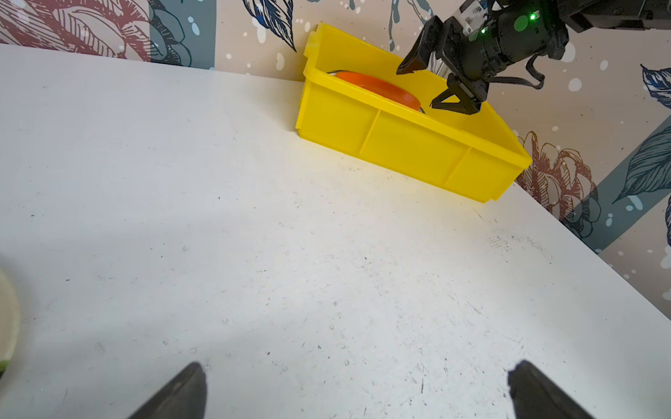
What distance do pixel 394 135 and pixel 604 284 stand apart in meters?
0.412

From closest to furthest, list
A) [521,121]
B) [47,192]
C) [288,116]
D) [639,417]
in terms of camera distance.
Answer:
[47,192]
[639,417]
[288,116]
[521,121]

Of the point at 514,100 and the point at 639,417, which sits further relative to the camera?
the point at 514,100

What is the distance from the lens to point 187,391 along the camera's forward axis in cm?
8.9

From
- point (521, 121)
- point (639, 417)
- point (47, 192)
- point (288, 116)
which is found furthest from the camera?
point (521, 121)

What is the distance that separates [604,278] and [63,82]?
2.611 feet

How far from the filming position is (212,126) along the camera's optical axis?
1.311ft

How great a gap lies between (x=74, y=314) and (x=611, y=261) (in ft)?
2.606

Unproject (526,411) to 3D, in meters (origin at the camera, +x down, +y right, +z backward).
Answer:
(0.053, 0.054, -0.085)

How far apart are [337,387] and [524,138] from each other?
667 mm

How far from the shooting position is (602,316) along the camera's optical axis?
1.357ft

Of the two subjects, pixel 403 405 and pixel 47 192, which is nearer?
pixel 403 405

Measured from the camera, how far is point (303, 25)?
54.8 centimetres

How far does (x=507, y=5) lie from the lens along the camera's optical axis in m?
0.334

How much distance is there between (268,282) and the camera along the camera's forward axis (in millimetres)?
275

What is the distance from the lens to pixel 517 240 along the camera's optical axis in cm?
47.3

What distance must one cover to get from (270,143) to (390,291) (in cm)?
23.8

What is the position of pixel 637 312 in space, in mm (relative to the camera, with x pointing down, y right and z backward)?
(149, 468, -453)

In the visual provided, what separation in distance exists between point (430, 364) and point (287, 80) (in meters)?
0.514

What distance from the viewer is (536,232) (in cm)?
51.4

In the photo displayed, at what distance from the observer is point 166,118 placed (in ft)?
1.241

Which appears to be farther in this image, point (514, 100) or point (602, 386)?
point (514, 100)

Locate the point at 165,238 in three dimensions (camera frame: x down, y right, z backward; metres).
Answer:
(0.022, -0.141, -0.271)
